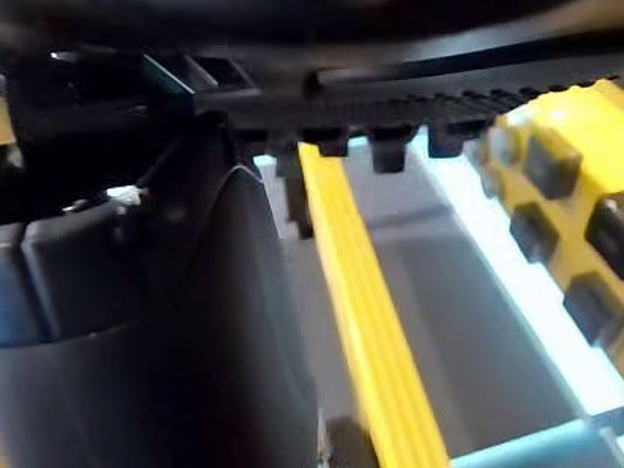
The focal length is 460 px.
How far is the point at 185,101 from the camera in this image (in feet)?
0.237

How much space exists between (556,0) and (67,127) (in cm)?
6.9

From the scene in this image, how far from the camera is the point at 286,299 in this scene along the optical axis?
0.080 meters

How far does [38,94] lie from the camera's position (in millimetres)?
66

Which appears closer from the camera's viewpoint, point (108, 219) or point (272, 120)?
point (108, 219)

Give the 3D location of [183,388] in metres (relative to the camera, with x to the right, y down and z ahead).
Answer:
(-0.016, 0.019, 0.059)

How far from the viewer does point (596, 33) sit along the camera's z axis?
62mm

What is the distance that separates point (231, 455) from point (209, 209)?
0.113 feet

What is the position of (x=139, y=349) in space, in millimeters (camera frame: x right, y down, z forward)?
(-20, 13, 54)

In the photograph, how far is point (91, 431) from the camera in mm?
56

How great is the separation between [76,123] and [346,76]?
4.0 cm

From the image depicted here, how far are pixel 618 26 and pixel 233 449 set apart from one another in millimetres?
79

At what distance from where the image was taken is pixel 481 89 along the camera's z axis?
7.2cm

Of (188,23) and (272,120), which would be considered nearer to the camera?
(188,23)

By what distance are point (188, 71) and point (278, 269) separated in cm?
3.5

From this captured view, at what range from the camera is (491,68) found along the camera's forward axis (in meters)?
0.067

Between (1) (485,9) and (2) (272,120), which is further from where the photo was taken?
(2) (272,120)

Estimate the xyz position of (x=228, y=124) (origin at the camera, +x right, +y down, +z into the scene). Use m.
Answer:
(-0.014, -0.018, 0.076)

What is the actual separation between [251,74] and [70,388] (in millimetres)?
46

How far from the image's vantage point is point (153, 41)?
0.191 feet

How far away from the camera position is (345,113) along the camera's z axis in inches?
3.08
